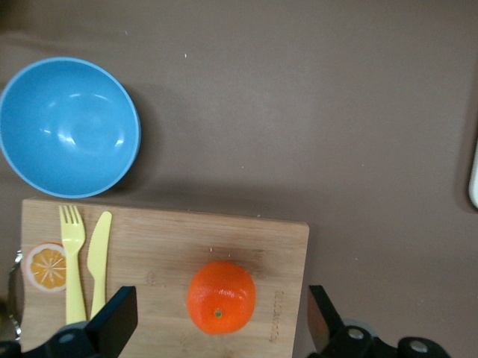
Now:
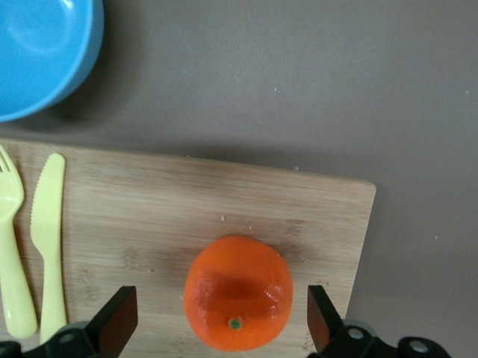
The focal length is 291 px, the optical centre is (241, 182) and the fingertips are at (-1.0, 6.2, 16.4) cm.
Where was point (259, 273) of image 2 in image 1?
[232, 282]
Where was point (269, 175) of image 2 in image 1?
[240, 221]
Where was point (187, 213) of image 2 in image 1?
[188, 247]
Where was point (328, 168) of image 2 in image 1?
[279, 215]
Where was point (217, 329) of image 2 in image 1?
[207, 317]
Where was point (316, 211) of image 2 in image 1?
[271, 243]
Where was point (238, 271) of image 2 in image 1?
[219, 282]
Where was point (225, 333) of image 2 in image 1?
[212, 319]
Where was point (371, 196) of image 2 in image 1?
[306, 233]
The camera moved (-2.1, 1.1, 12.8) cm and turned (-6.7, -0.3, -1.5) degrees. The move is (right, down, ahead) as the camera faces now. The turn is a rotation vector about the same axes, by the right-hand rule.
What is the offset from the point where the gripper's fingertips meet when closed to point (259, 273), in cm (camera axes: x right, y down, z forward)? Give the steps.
Match in image 1: (232, 282)
Lens distortion: small
With the camera's turn undone = (232, 282) rotated by (6.7, 0.3, 1.5) degrees = (232, 245)
Parallax in y = 245 − 273 = -28 px
Pixels from centre = 245 − 182 = 63 px
Depth = (focal length × move down − pixels from centre × move ahead) ÷ parallax = (291 × 1.1 − 63 × 12.8) ÷ (-28) = (320.1 − 806.4) ÷ (-28) = -486.3 ÷ (-28) = 17.4 cm
Right of the camera = (x − centre x) × depth ÷ focal length = (259 − 241) × 17.4 ÷ 291 = 1.1 cm
Down from the camera = (y − centre y) × depth ÷ focal length = (273 − 182) × 17.4 ÷ 291 = 5.4 cm
From the fingertips = (right, down, depth) − fingertips = (1.1, 5.4, 17.4) − (-1.0, 6.2, 16.4) = (2.1, -0.8, 1.0) cm
Is that point where the fingertips would close? maybe
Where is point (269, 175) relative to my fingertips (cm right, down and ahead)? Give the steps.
Match in image 1: (240, 221)
Lens distortion: small
With the camera's turn undone = (240, 221) rotated by (6.7, 0.3, 1.5) degrees = (241, 187)
Parallax in x = 241 − 269 = -28 px
Pixels from centre = 241 − 241 = 0 px
Depth = (focal length × move right − pixels from centre × move ahead) ÷ parallax = (291 × (-2.1) − 0 × 12.8) ÷ (-28) = (-611.1 − 0) ÷ (-28) = -611.1 ÷ (-28) = 21.8 cm
Right of the camera = (x − centre x) × depth ÷ focal length = (269 − 241) × 21.8 ÷ 291 = 2.1 cm
Down from the camera = (y − centre y) × depth ÷ focal length = (175 − 182) × 21.8 ÷ 291 = -0.5 cm
From the fingertips = (right, down, depth) − fingertips = (2.1, -0.5, 21.8) − (-1.0, 6.2, 16.4) = (3.1, -6.7, 5.4) cm
Is that point where the fingertips would close? no
